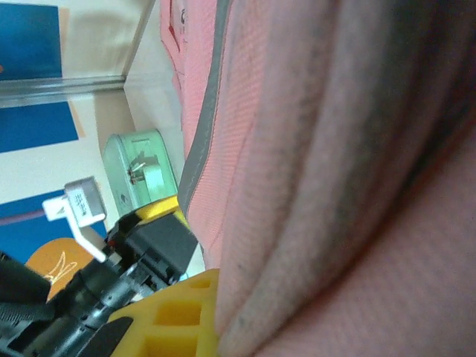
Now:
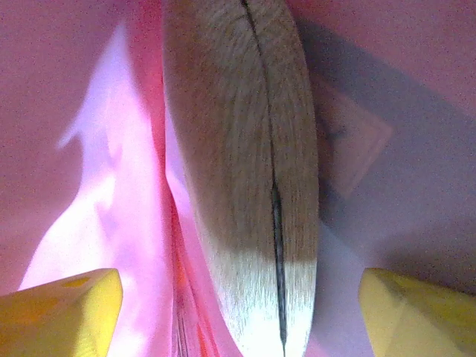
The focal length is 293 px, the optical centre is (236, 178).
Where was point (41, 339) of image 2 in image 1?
on the gripper
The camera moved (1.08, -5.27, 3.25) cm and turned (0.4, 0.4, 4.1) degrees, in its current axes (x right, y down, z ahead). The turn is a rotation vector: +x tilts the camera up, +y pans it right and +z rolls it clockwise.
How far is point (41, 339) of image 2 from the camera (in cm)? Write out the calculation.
Same point in image 1: it moves with the camera, so can't triangulate
Estimated depth ≈ 5.8 cm
